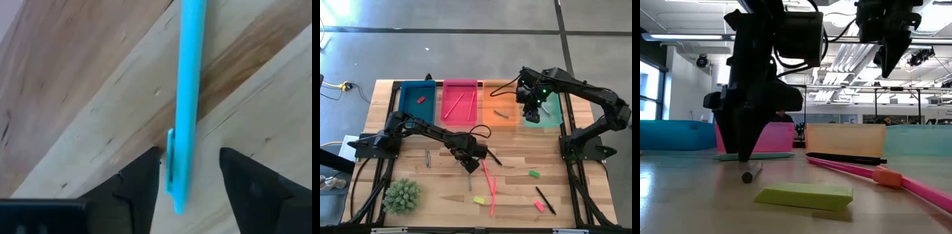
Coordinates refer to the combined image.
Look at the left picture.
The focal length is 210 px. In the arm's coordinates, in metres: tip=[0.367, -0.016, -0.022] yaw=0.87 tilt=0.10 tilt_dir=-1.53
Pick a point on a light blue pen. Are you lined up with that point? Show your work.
Light blue pen: at (186, 98)
Where the gripper would land: (195, 158)
Error right in the picture ≈ -0.004 m
Error up in the picture ≈ 0.036 m
Picture right, in the arm's axes = (cos(yaw), sin(yaw)) = (cos(0.87), sin(0.87)) = (0.645, 0.764)
Picture up, in the arm's axes = (-sin(yaw), cos(yaw)) = (-0.764, 0.645)
Move = error right × picture right + error up × picture up = -0.004 × (0.645, 0.764) + 0.036 × (-0.764, 0.645) = (-0.030, 0.020) m
Goal = tip + move = (0.367, -0.016) + (-0.030, 0.020) = (0.337, 0.004) m
Distance to move = √((-0.030)² + 0.020²) = 0.036 m
Lined up (within 0.02 m)? 0.036 ≥ 0.02, so no
